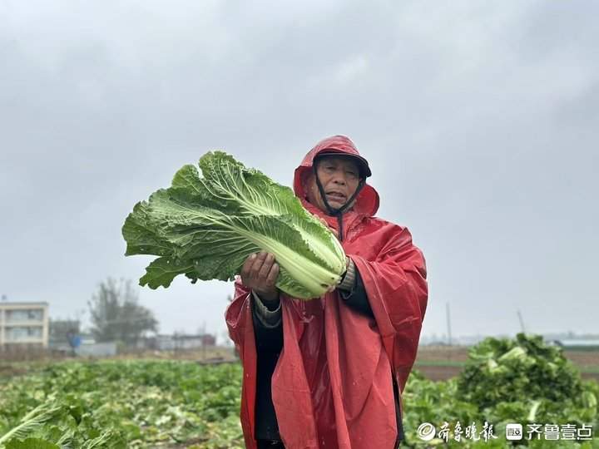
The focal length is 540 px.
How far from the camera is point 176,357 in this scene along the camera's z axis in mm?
51438

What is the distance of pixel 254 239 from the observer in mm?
2721

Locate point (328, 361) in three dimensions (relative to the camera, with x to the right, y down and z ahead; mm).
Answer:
(138, 660, 2588)

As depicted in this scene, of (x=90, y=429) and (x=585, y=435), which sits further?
(x=585, y=435)

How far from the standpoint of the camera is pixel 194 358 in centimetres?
4953

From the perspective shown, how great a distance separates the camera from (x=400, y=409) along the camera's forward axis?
2.84 meters

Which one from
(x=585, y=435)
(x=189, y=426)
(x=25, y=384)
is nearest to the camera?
(x=585, y=435)

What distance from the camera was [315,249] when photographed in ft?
8.44

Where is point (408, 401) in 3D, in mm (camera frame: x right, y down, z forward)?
(1924, 3133, 9508)

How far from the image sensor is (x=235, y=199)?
2742mm

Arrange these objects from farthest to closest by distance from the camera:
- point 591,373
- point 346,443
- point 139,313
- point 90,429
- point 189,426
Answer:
point 139,313 → point 591,373 → point 189,426 → point 90,429 → point 346,443

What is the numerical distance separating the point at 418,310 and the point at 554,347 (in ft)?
27.1

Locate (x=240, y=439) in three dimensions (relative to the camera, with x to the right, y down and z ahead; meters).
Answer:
(-0.78, 2.82, 7.03)

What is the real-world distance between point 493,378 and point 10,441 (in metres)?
7.90

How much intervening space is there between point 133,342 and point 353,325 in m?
75.6

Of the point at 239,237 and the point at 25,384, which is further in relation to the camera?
the point at 25,384

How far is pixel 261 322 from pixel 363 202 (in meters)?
1.03

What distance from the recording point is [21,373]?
26281mm

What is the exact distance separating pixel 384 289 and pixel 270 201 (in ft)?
2.41

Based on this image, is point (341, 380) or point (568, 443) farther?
point (568, 443)

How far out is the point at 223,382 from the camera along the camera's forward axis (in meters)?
13.7

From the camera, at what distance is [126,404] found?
10.9 meters

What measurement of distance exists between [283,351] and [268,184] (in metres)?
0.84
